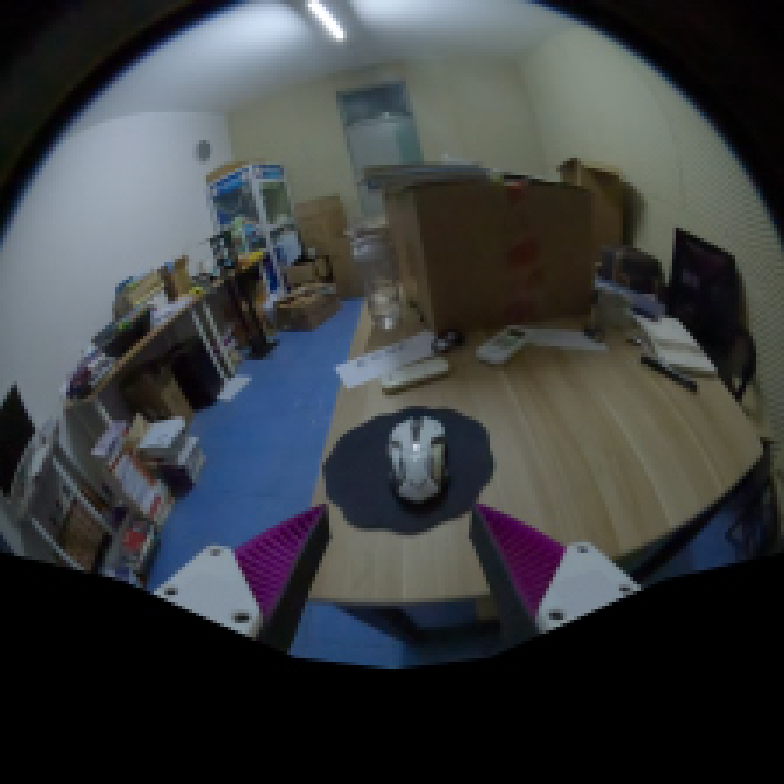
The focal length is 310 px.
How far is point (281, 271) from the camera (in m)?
3.104
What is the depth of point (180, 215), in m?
2.105
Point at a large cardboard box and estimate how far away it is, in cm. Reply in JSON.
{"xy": [488, 253], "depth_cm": 52.8}
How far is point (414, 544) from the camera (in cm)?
29.2
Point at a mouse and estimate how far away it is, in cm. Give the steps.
Pixel: (418, 446)
Edges: (390, 460), (446, 460)
Span in pixels = 446 - 390 = 56 px
Actual span ~ 6.4 cm
Depth = focal length * actual span / span in pixels = 310 * 6.4 / 56 = 35.4 cm
